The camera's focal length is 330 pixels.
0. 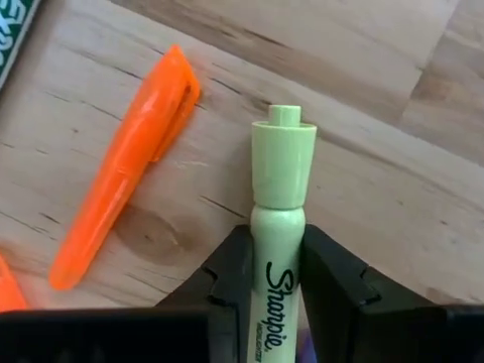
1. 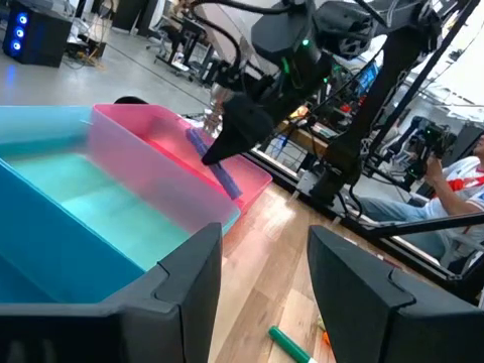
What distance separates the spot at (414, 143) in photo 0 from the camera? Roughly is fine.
About 0.10 meters.
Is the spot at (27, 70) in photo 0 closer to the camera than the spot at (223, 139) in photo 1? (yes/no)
Yes.
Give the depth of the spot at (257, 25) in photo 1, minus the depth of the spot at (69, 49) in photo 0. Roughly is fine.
0.26 meters.
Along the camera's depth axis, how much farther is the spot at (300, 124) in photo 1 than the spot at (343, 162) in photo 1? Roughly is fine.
About 1.20 meters.
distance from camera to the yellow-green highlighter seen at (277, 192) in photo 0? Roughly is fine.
About 0.09 meters.
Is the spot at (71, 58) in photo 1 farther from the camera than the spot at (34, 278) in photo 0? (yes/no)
Yes.
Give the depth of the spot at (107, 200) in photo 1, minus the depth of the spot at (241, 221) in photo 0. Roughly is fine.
0.28 meters.
